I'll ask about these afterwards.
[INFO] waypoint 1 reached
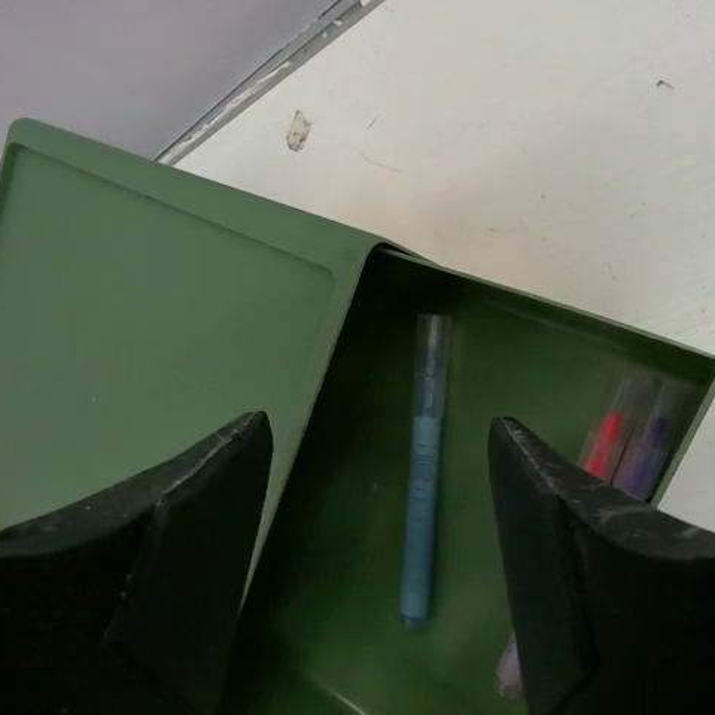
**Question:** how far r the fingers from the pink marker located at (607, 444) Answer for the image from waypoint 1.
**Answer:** It's 86mm.

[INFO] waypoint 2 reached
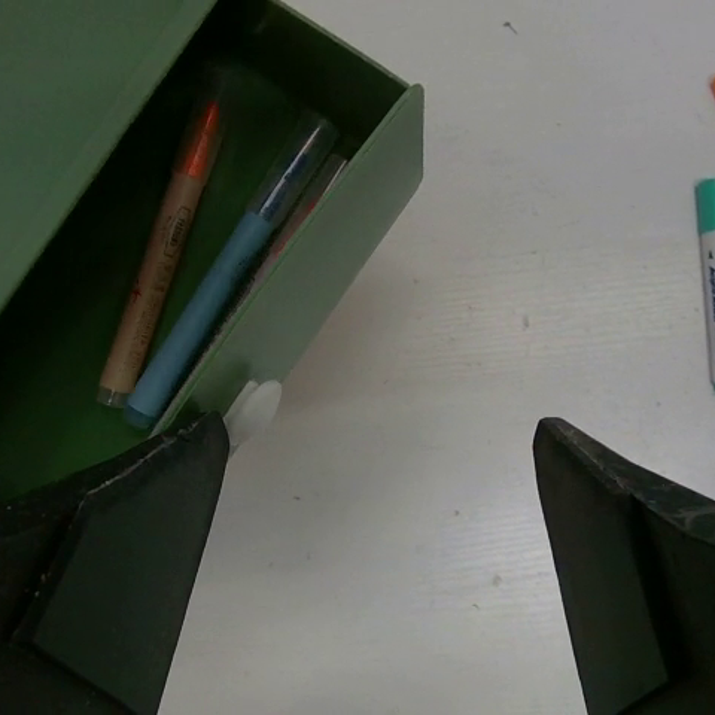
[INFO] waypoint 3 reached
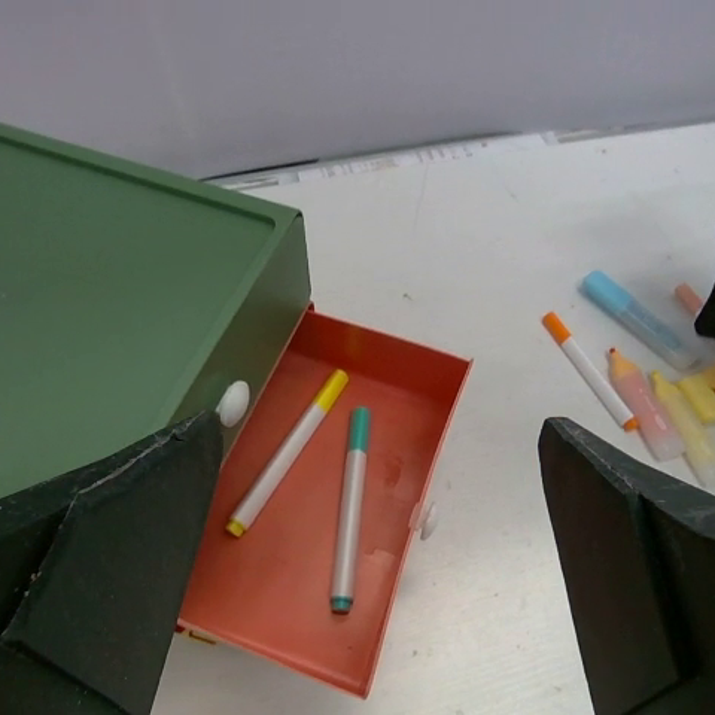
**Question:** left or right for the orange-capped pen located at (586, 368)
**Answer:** Confirmed: right.

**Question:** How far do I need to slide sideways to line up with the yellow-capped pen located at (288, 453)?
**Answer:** For the yellow-capped pen located at (288, 453): 62mm left.

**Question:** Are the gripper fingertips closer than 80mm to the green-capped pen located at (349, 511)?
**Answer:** nope

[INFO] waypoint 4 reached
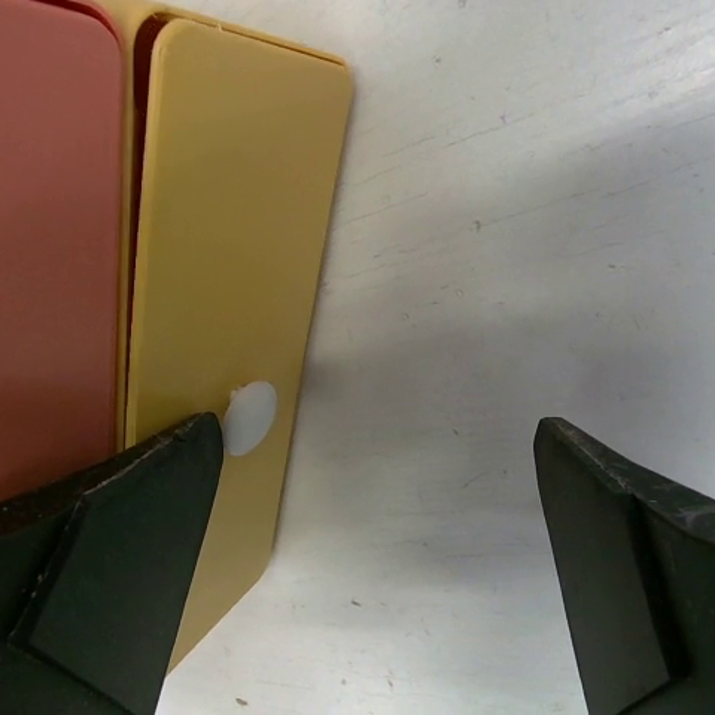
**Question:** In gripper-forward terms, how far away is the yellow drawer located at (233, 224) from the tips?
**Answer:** 19mm forward.

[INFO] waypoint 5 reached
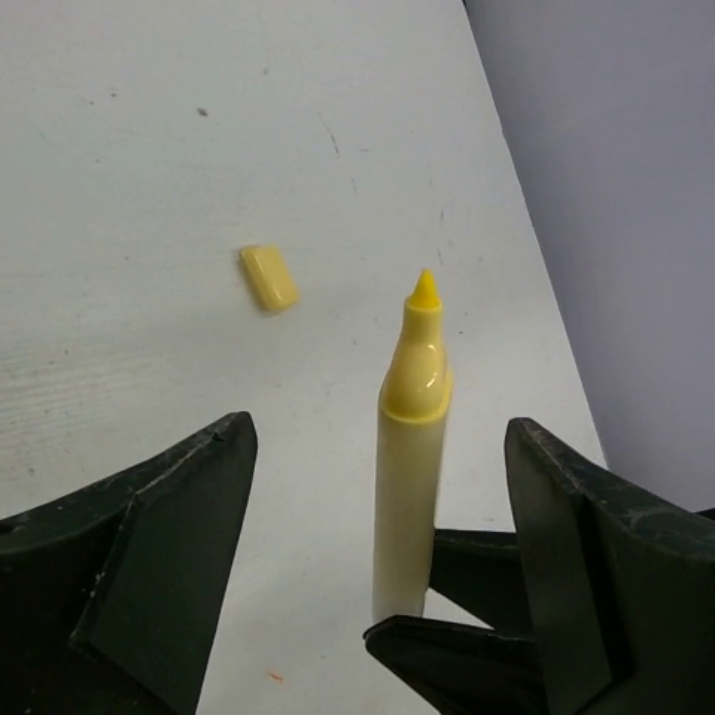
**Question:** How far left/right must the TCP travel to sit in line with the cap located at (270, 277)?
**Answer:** That's 75mm left.

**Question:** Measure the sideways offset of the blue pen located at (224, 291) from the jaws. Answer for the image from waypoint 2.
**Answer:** 53mm left to line up with the blue pen located at (224, 291).

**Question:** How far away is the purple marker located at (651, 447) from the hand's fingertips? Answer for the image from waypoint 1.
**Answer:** That's about 92mm.

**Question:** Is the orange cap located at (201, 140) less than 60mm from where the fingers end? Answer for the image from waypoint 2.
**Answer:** nope

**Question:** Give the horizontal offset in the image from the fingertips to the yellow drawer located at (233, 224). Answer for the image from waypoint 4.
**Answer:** 30mm left or so.

